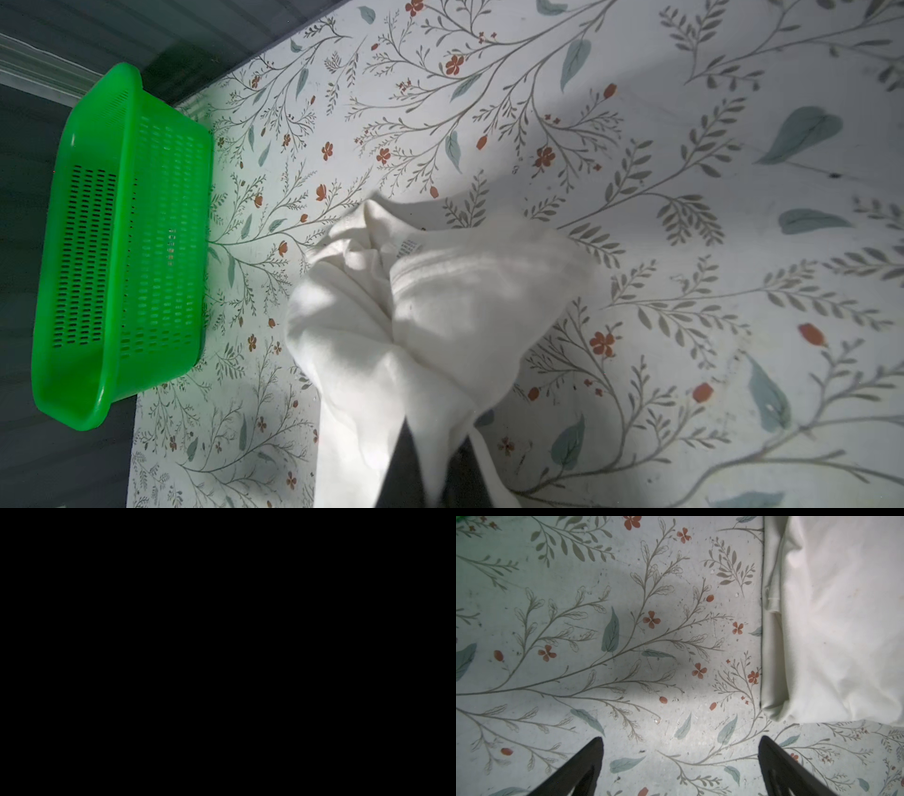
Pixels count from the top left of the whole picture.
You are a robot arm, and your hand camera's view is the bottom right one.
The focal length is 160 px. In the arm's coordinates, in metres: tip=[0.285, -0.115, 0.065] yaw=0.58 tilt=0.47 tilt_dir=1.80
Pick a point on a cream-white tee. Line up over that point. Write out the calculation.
Cream-white tee: at (831, 624)
Spot straight below the gripper: (668, 712)
Offset right in the picture ≈ 0.171 m
Offset up in the picture ≈ 0.078 m
Picture right, in the arm's axes = (cos(yaw), sin(yaw)) = (cos(0.58), sin(0.58)) = (0.836, 0.548)
Picture up, in the arm's axes = (-sin(yaw), cos(yaw)) = (-0.548, 0.836)
Move = offset right × picture right + offset up × picture up = 0.171 × (0.836, 0.548) + 0.078 × (-0.548, 0.836) = (0.100, 0.159) m
Goal = tip + move = (0.285, -0.115) + (0.100, 0.159) = (0.385, 0.044) m
Distance to move = √(0.100² + 0.159²) = 0.188 m
Lined up before moving (within 0.02 m)? 0.188 ≥ 0.02, so no
